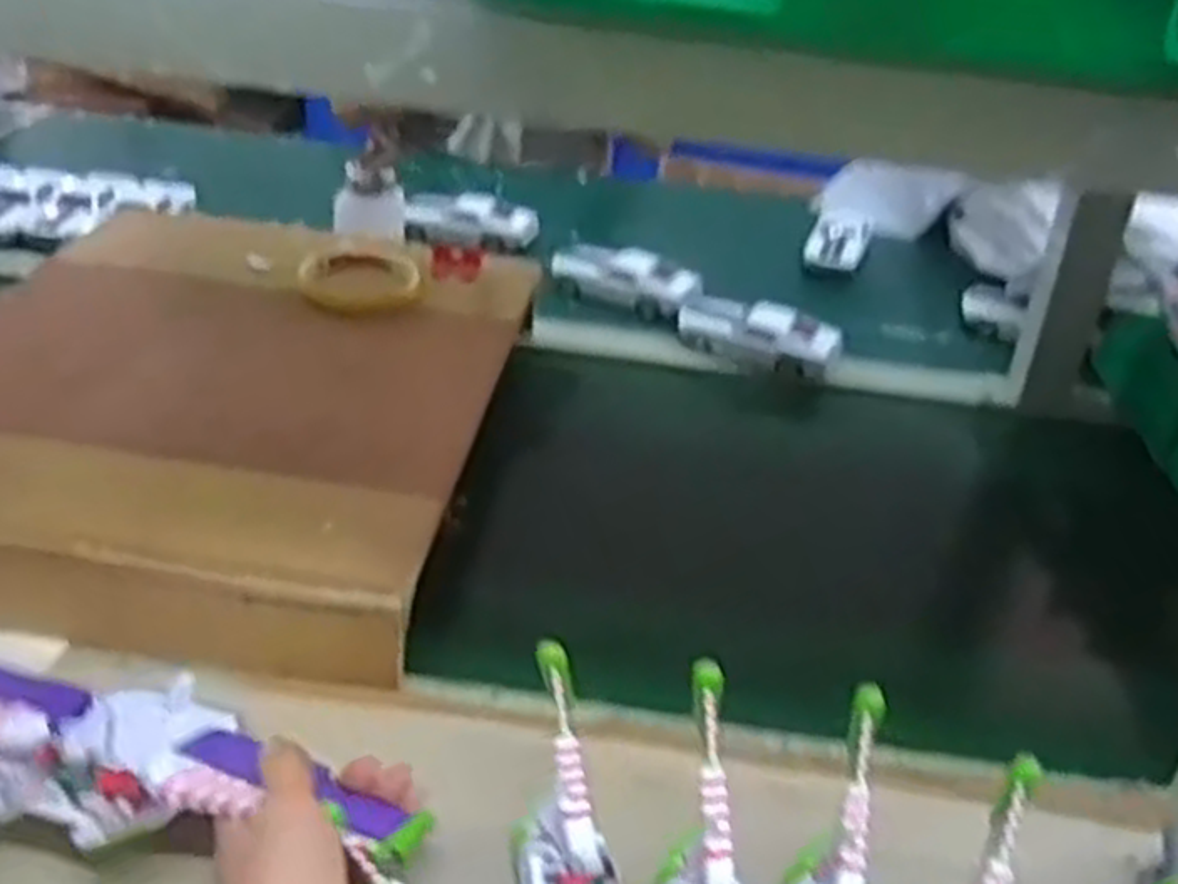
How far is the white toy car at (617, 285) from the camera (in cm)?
104.8
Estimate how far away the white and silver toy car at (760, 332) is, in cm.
97.6
